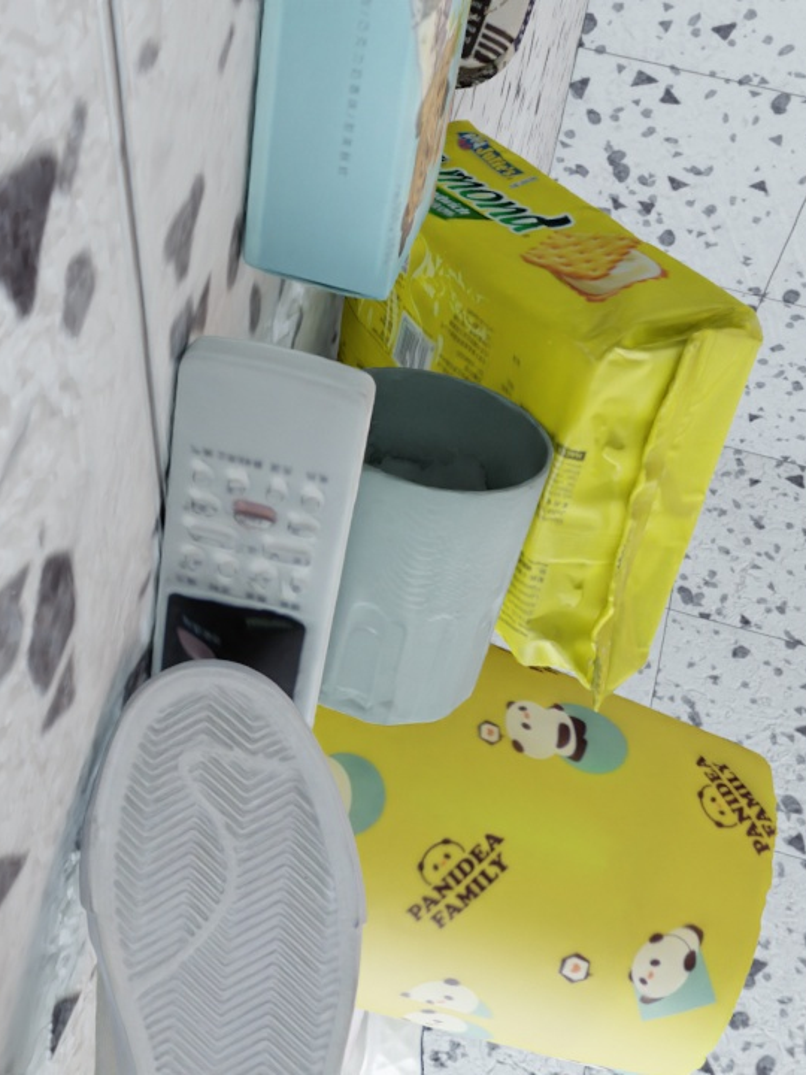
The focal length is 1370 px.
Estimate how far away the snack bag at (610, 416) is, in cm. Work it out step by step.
Edges: (718, 285), (505, 646)
True size ≈ 17.3 cm
Size in pixels = √((718 - 505)² + (646 - 285)²) = 419 px
Depth = focal length · true size / size in pixels = 1370 · 17.3 / 419 = 56.6 cm
